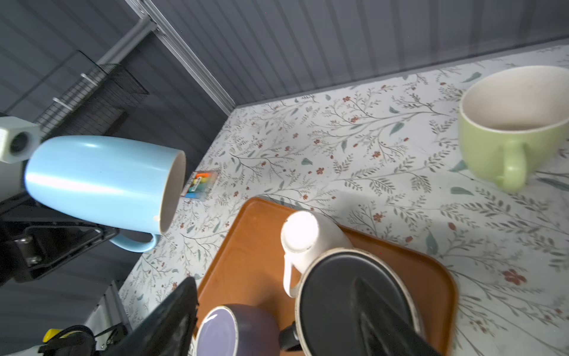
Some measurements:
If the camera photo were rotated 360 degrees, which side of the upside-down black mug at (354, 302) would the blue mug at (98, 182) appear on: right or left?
left

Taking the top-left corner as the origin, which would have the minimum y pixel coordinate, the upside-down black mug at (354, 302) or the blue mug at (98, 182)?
the blue mug

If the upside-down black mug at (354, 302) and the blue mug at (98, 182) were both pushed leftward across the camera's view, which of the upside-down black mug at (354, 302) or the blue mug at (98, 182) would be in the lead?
the blue mug

